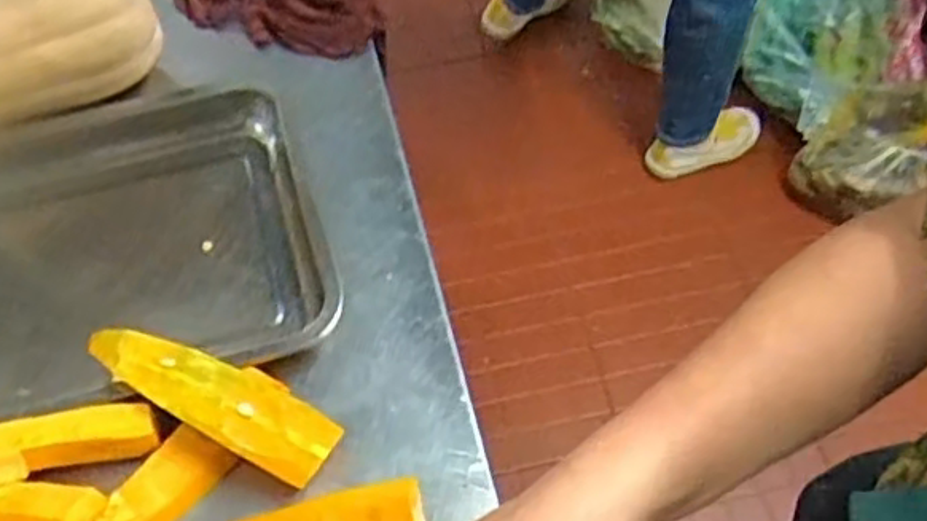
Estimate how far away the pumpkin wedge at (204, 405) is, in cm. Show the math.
Edges: (101, 330), (322, 466)
Physical span ≈ 16.6 cm
Apparent span = √((322 - 101)² + (466 - 330)²) = 259 px
Focal length ≈ 920 px
Distance = focal length · physical span / apparent span = 920 · 16.6 / 259 = 59.0 cm
